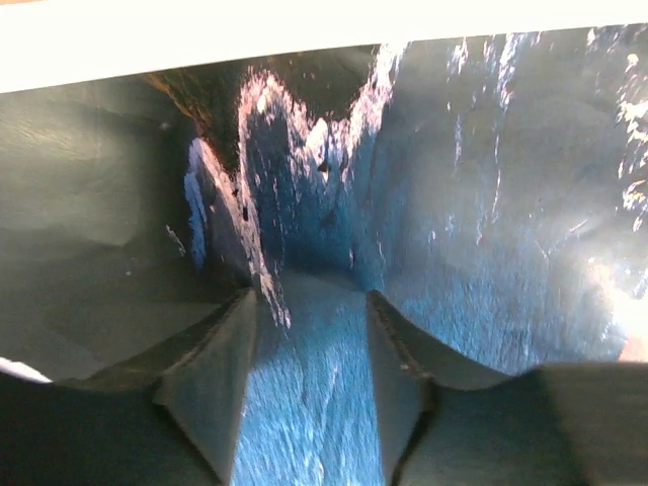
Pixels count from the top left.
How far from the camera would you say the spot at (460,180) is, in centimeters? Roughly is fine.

The spot at (460,180) sits about 15 centimeters away.

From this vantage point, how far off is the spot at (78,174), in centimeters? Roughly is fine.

About 11 centimeters from the camera.

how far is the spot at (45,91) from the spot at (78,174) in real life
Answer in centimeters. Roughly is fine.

I'd say 2 centimeters.

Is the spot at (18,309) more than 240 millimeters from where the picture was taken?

no

